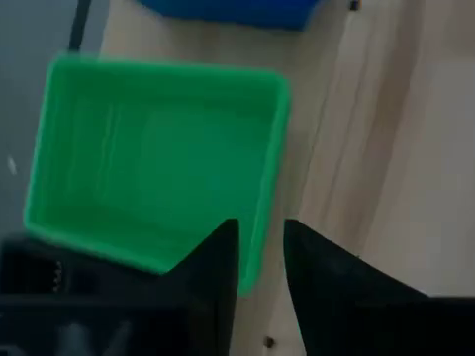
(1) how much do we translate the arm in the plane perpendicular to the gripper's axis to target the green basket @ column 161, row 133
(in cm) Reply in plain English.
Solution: Needs 6.6 cm left and 0.8 cm up to point at the green basket.
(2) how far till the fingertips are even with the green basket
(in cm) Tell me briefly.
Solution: 13.5 cm along the approach axis.
